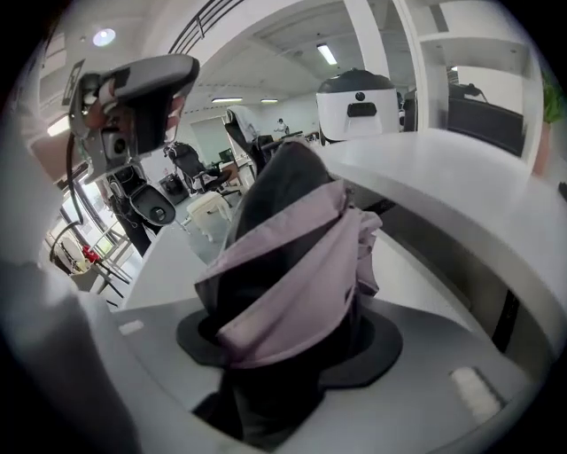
Let me know the depth of pixel [243, 113].
966 mm.

I'd like the distance from the camera to pixel [369, 128].
610 mm.

How much distance separates the camera from pixel [243, 121]?
969 mm.

Estimate the true distance between pixel [243, 121] and pixel [331, 116].
757 mm.

Depth to pixel [324, 143], please.
861 mm.

What depth does the camera see pixel [331, 116] at?
679 mm.

If I drew a straight line from pixel [324, 143] to pixel [359, 112], how long would it be?
324 mm.

